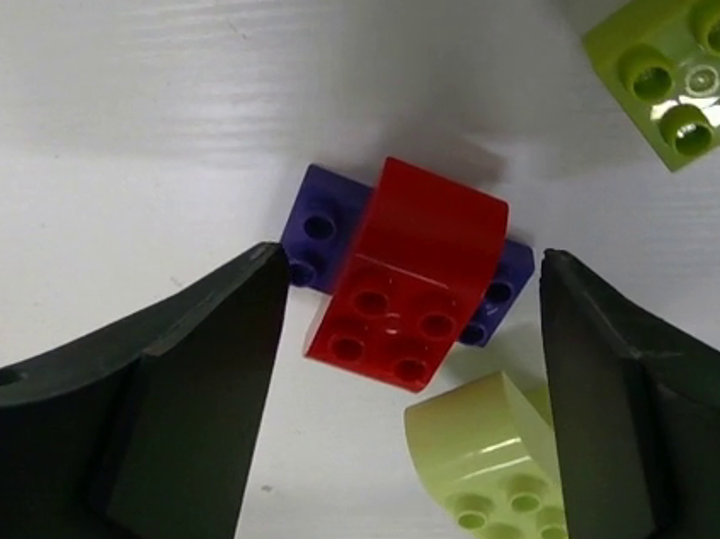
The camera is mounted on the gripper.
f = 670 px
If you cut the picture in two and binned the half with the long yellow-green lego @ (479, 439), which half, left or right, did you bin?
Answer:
Right.
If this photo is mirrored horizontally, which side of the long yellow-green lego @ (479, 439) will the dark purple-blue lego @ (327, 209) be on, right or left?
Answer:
Right.
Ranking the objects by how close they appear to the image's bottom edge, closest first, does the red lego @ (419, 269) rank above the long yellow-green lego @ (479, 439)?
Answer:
No.
